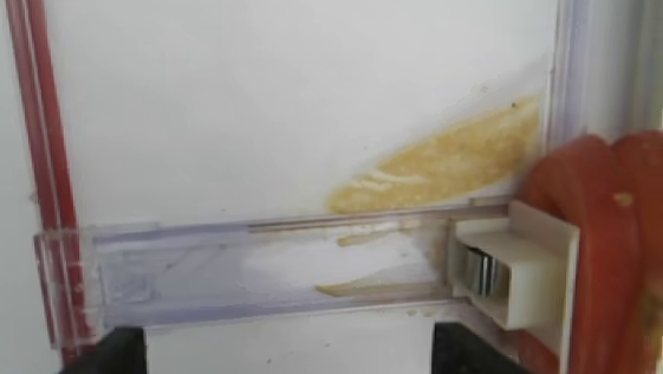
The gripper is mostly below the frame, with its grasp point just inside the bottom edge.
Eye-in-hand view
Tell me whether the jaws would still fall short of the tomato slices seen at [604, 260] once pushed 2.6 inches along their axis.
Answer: no
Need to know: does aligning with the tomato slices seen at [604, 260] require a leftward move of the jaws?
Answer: no
